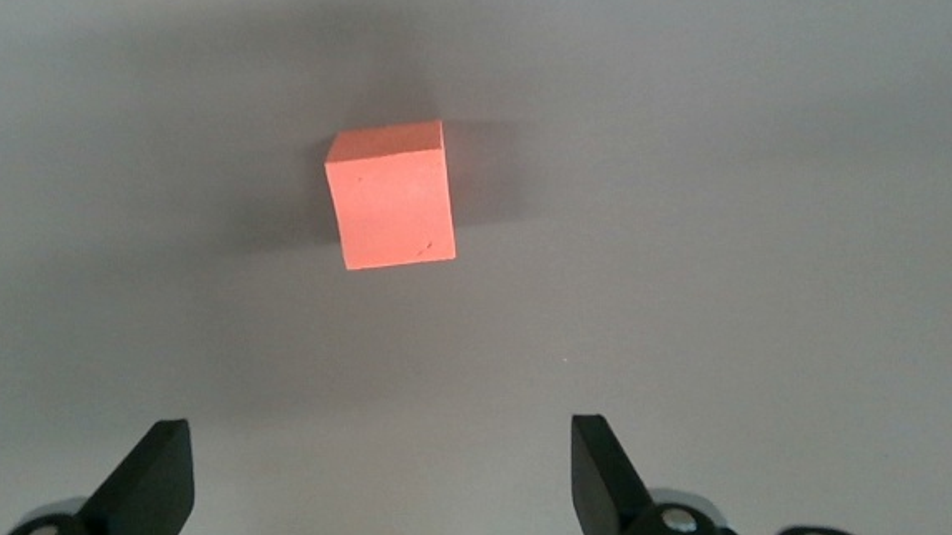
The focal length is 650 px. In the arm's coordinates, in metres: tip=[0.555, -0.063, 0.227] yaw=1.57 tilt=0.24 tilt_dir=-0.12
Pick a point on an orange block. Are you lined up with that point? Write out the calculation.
Orange block: at (389, 196)
Where the gripper would land: (409, 192)
Offset right in the picture ≈ -0.010 m
Offset up in the picture ≈ -0.003 m
Picture right, in the arm's axes = (cos(yaw), sin(yaw)) = (cos(1.57), sin(1.57)) = (0.001, 1.000)
Picture up, in the arm's axes = (-sin(yaw), cos(yaw)) = (-1.000, 0.001)
Move = offset right × picture right + offset up × picture up = -0.010 × (0.001, 1.000) + (-0.003) × (-1.000, 0.001) = (0.003, -0.010) m
Target = tip + move = (0.555, -0.063) + (0.003, -0.010) = (0.558, -0.073) m
Distance to move = √(0.003² + (-0.010)²) = 0.010 m
Lined up (within 0.02 m)? 0.010 < 0.02, so yes
